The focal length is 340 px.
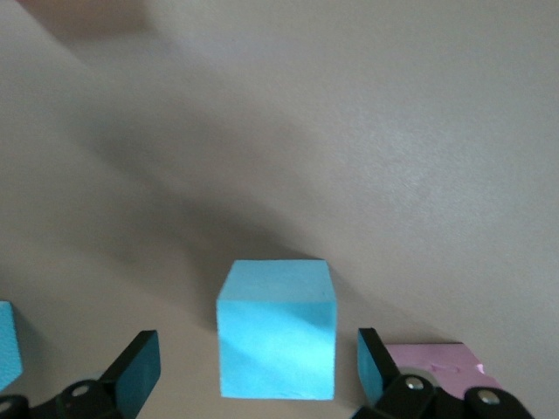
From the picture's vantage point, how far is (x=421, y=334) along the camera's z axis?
23.2 cm

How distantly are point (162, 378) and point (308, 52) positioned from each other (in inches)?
9.69

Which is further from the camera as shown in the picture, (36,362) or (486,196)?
(36,362)

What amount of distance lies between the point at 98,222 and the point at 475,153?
0.810 feet

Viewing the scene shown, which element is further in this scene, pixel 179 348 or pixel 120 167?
pixel 179 348

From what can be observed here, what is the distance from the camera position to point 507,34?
19.2 cm

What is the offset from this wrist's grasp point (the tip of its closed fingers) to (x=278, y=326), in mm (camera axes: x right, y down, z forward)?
(9, -1, 7)

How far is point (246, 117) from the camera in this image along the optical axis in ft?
0.68

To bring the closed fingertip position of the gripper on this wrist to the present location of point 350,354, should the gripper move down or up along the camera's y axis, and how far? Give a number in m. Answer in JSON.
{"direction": "down", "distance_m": 0.042}

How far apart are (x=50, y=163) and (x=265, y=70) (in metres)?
0.15

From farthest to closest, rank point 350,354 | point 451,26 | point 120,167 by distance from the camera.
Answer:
point 350,354
point 120,167
point 451,26

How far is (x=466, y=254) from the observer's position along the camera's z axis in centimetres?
21.9

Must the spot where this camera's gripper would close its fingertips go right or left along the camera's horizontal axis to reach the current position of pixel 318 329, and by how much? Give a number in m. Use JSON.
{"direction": "right", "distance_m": 0.029}

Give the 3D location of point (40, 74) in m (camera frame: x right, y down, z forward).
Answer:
(-0.149, -0.085, 0.207)

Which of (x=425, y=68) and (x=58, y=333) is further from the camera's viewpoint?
(x=58, y=333)

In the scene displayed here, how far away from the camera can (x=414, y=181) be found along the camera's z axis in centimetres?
21.1

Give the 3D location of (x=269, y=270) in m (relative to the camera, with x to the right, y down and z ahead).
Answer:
(-0.007, 0.036, 0.208)

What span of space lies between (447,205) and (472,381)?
105mm

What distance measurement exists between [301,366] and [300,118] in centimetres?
14.1

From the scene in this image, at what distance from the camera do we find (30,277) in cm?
23.6

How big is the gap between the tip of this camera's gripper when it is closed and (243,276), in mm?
44

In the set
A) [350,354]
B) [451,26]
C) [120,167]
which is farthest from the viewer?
[350,354]

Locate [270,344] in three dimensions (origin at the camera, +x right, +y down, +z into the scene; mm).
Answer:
(-6, 69, 173)

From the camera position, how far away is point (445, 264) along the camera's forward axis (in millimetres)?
221

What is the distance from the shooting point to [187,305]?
23.5cm

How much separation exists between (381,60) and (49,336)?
0.29 meters

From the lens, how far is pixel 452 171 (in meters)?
0.21
